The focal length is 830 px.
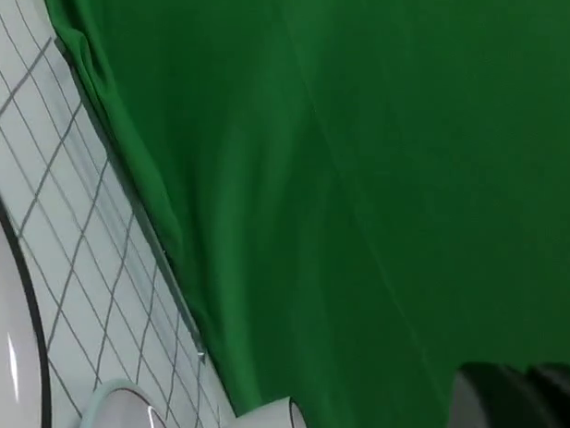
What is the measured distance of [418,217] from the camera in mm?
705

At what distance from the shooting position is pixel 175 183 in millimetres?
670

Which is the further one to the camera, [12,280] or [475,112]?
[475,112]

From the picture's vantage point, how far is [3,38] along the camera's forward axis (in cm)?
51.1

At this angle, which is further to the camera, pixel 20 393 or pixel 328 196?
pixel 328 196

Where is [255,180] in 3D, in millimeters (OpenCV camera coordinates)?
(-24, -27, 677)

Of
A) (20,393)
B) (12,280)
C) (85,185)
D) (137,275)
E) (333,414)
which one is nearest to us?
(20,393)

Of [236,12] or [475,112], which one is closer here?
[236,12]

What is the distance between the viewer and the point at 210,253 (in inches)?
27.34

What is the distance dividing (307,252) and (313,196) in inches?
2.07

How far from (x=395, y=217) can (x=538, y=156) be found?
4.72 inches

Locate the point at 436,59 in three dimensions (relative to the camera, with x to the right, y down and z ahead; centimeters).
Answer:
(11.4, -11.7, 64.9)

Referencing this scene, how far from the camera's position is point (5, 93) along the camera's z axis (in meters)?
0.485

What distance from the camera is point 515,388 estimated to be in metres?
0.110

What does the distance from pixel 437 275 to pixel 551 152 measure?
0.136 m

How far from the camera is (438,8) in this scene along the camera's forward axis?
2.076 feet

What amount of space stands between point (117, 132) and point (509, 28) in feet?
0.996

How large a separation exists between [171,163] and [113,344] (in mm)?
188

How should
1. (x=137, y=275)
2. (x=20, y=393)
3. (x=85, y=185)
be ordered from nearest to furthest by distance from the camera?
(x=20, y=393)
(x=85, y=185)
(x=137, y=275)

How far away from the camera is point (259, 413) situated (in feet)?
1.954

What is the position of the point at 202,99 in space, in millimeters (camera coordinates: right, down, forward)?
(-64, -89, 643)

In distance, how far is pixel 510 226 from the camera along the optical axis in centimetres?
71.6

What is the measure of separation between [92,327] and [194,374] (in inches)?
7.48
